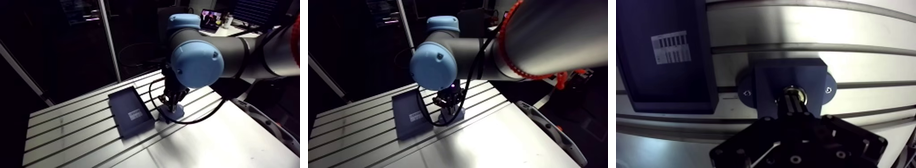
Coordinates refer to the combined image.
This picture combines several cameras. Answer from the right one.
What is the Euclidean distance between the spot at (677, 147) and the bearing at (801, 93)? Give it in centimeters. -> 21.4 centimeters
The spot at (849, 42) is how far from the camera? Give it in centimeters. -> 17.5 centimeters
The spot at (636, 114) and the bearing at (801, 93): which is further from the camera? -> the spot at (636, 114)
